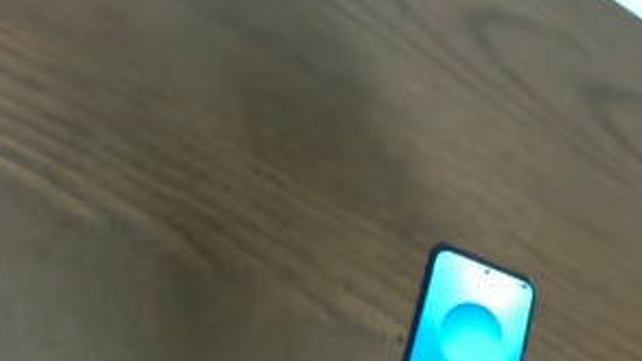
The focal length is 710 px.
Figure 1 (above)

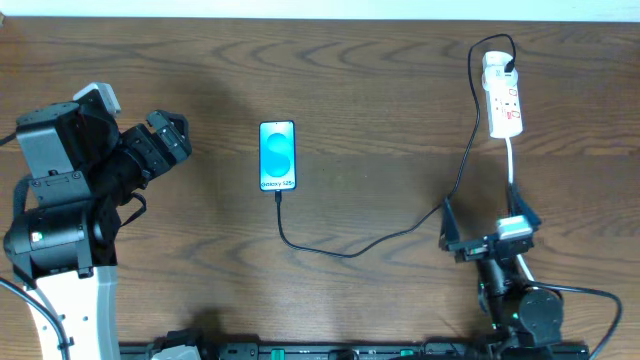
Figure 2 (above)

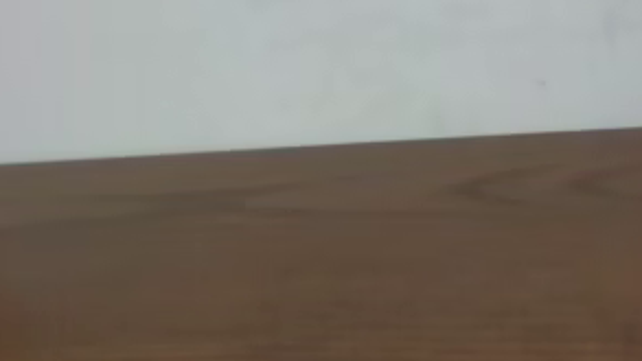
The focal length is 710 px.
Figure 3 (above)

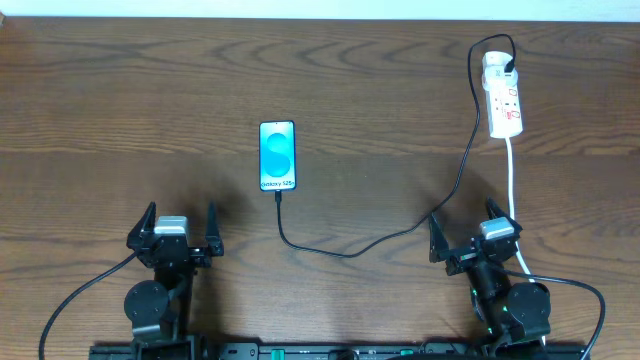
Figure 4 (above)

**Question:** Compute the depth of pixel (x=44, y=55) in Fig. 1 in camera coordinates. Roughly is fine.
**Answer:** 414 millimeters.

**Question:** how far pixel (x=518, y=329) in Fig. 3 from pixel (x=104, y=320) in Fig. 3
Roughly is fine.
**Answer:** 247 millimeters.

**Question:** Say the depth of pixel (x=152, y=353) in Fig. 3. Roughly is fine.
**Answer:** 409 millimeters.

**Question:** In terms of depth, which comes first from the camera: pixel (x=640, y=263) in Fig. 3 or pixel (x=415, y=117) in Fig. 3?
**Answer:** Pixel (x=640, y=263) in Fig. 3.

